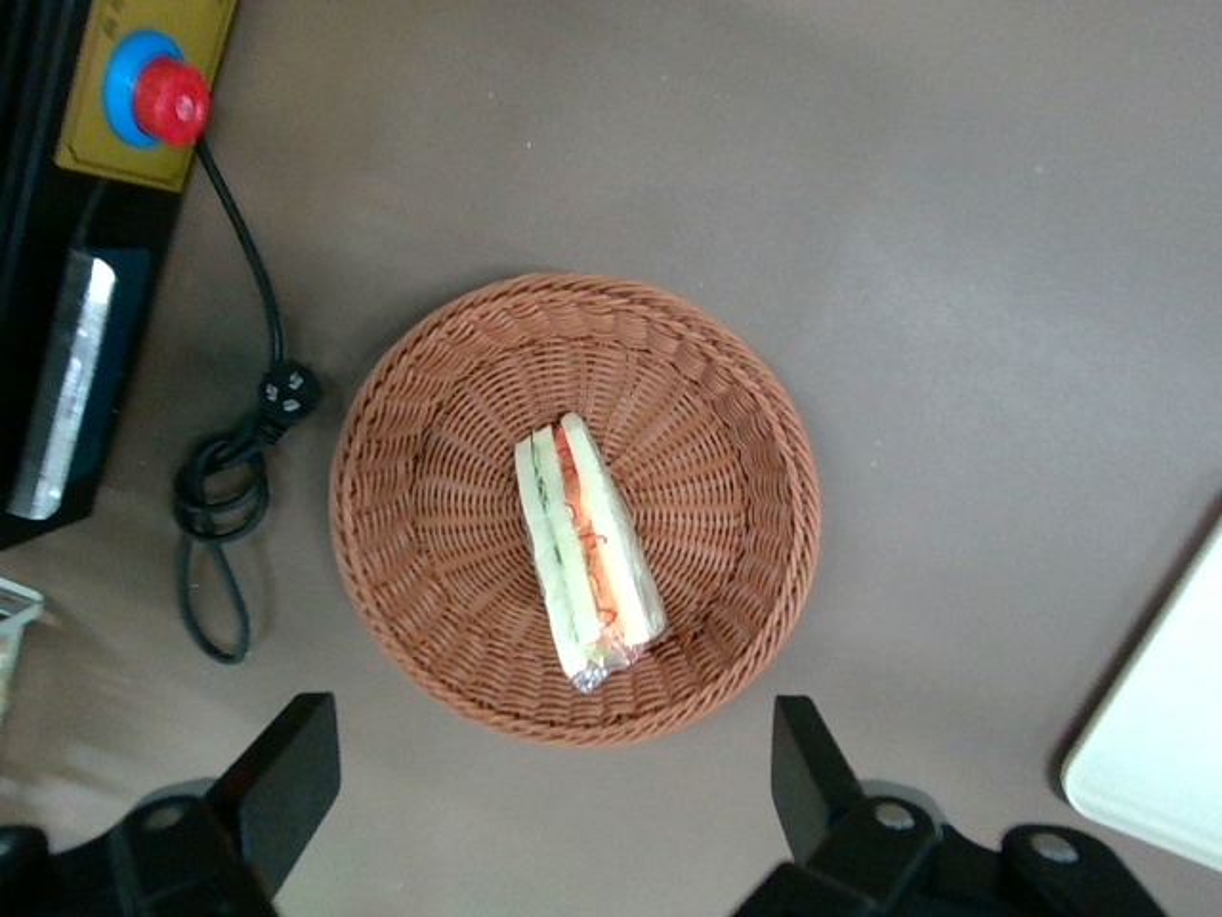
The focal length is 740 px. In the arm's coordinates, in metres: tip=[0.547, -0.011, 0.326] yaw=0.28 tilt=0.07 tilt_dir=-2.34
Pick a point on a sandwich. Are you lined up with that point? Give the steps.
Sandwich: at (587, 554)
Going straight down, the gripper lands at: (624, 454)
Error right in the picture ≈ -0.017 m
Error up in the picture ≈ -0.041 m
Picture right, in the arm's axes = (cos(yaw), sin(yaw)) = (cos(0.28), sin(0.28)) = (0.961, 0.276)
Picture up, in the arm's axes = (-sin(yaw), cos(yaw)) = (-0.276, 0.961)
Move = error right × picture right + error up × picture up = -0.017 × (0.961, 0.276) + (-0.041) × (-0.276, 0.961) = (-0.005, -0.044) m
Goal = tip + move = (0.547, -0.011) + (-0.005, -0.044) = (0.542, -0.055) m
Length of the move = √((-0.005)² + (-0.044)²) = 0.044 m
Lined up (within 0.02 m)? 0.044 ≥ 0.02, so no
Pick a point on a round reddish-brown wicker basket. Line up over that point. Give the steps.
Round reddish-brown wicker basket: at (411, 575)
Going straight down, the gripper lands at: (624, 454)
Error right in the picture ≈ -0.141 m
Error up in the picture ≈ -0.081 m
Picture right, in the arm's axes = (cos(yaw), sin(yaw)) = (cos(0.28), sin(0.28)) = (0.961, 0.276)
Picture up, in the arm's axes = (-sin(yaw), cos(yaw)) = (-0.276, 0.961)
Move = error right × picture right + error up × picture up = -0.141 × (0.961, 0.276) + (-0.081) × (-0.276, 0.961) = (-0.113, -0.117) m
Goal = tip + move = (0.547, -0.011) + (-0.113, -0.117) = (0.434, -0.128) m
Length of the move = √((-0.113)² + (-0.117)²) = 0.163 m
Lined up before the move (within 0.02 m)? 0.163 ≥ 0.02, so no
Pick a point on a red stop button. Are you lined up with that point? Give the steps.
Red stop button: at (155, 86)
Going straight down, the gripper lands at: (624, 454)
Error right in the picture ≈ -0.232 m
Error up in the picture ≈ 0.200 m
Picture right, in the arm's axes = (cos(yaw), sin(yaw)) = (cos(0.28), sin(0.28)) = (0.961, 0.276)
Picture up, in the arm's axes = (-sin(yaw), cos(yaw)) = (-0.276, 0.961)
Move = error right × picture right + error up × picture up = -0.232 × (0.961, 0.276) + 0.200 × (-0.276, 0.961) = (-0.278, 0.128) m
Goal = tip + move = (0.547, -0.011) + (-0.278, 0.128) = (0.269, 0.117) m
Length of the move = √((-0.278)² + 0.128²) = 0.306 m
Lined up (within 0.02 m)? 0.306 ≥ 0.02, so no
